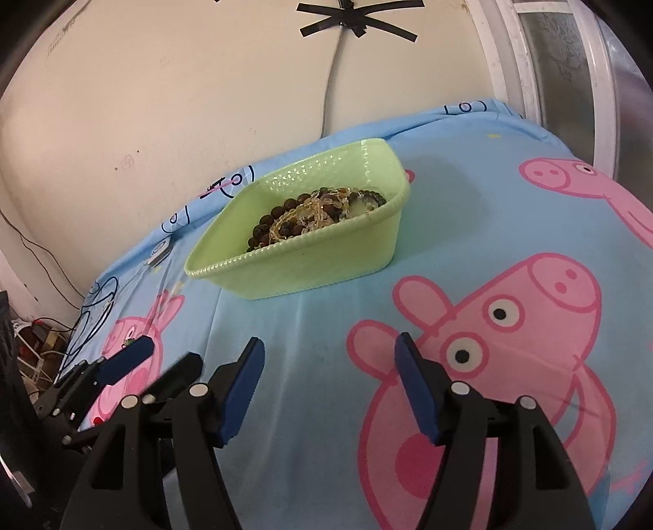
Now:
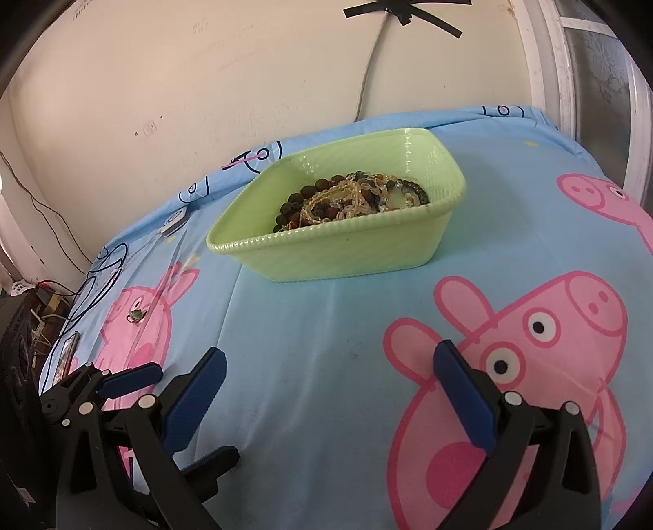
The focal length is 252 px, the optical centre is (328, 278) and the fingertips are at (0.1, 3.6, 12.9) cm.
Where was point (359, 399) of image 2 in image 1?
[327, 398]
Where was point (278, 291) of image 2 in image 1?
[254, 308]
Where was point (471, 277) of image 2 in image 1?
[428, 274]
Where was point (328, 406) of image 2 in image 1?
[300, 407]
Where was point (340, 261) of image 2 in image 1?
[305, 274]
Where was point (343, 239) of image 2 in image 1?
[301, 252]
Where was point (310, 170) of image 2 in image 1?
[278, 191]
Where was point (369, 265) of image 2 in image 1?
[331, 275]
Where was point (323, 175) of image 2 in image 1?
[291, 194]
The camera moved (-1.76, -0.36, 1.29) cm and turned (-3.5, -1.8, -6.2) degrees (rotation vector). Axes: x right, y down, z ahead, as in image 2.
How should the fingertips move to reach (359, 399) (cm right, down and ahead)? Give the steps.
In image 1: (327, 398)
Lens distortion: too large to triangulate
Depth ≈ 11.0 cm
Right of the camera ≈ 1.5 cm
Down from the camera ≈ 5.8 cm
From the fingertips = (right, down, depth) − fingertips = (1.5, 5.8, 11.0) − (0.1, 3.6, 12.9) = (1.4, 2.2, -1.9) cm
Between the fingers? maybe
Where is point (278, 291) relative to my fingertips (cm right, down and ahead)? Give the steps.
In image 1: (254, 308)
Lens distortion: too large to triangulate
Depth ≈ 18.1 cm
Right of the camera = (x − centre x) × depth / focal length = (278 − 328) × 18.1 / 252 = -3.6 cm
Down from the camera = (y − centre y) × depth / focal length = (291 − 278) × 18.1 / 252 = 0.9 cm
From the fingertips = (right, down, depth) − fingertips = (-3.6, 0.9, 18.1) − (0.1, 3.6, 12.9) = (-3.7, -2.7, 5.2) cm
Between the fingers? no
